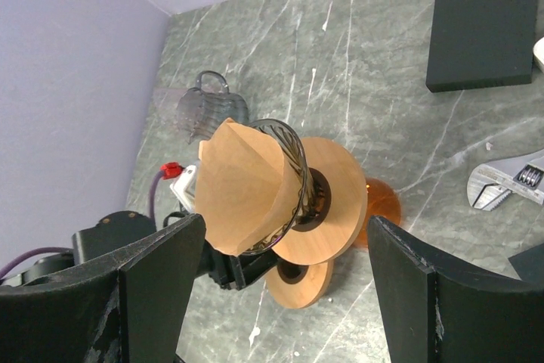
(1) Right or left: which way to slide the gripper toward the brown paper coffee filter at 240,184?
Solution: left
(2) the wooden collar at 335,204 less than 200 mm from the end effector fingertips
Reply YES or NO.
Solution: YES
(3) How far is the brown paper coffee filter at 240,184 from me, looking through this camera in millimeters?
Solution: 300 mm
